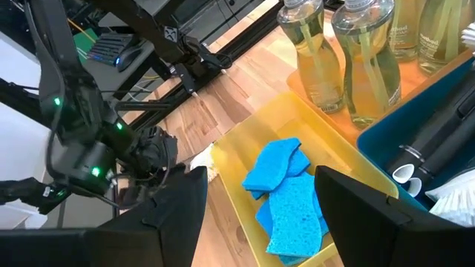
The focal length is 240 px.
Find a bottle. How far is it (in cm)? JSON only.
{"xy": [361, 19], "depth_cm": 24.9}
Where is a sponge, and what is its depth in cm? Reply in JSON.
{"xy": [264, 177], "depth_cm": 36.3}
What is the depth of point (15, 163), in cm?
237.3
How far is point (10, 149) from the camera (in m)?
2.369
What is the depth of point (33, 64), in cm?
283.4
